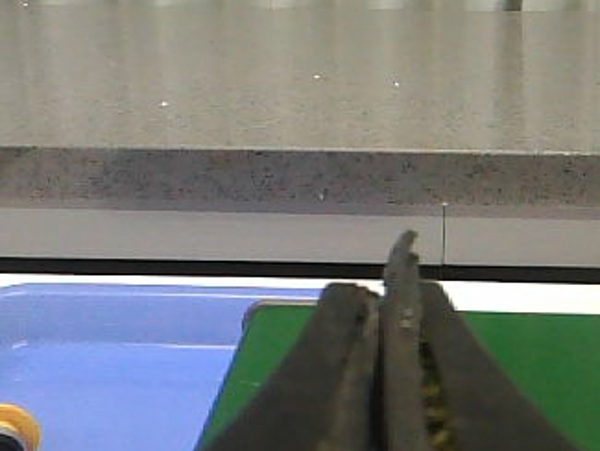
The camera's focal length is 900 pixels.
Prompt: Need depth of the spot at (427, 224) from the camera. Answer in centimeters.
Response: 63.4 cm

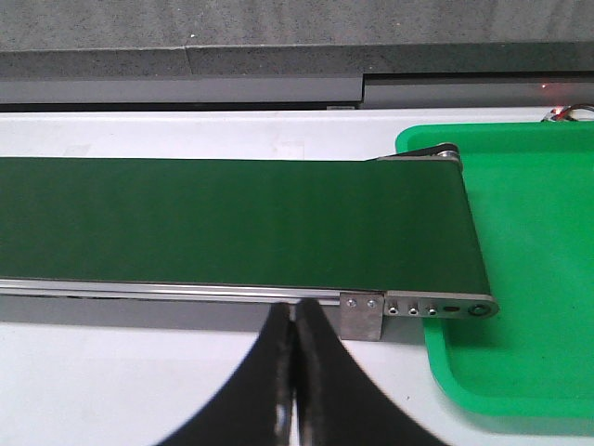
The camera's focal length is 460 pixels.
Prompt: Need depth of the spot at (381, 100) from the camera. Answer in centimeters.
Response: 60.4 cm

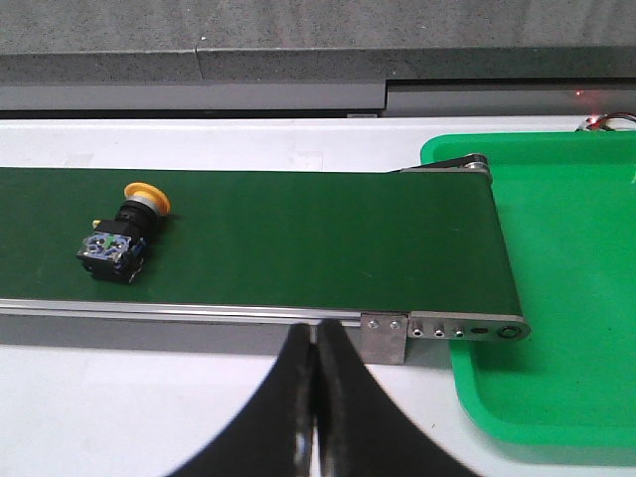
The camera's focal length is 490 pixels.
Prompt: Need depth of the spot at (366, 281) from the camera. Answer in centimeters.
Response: 35.5 cm

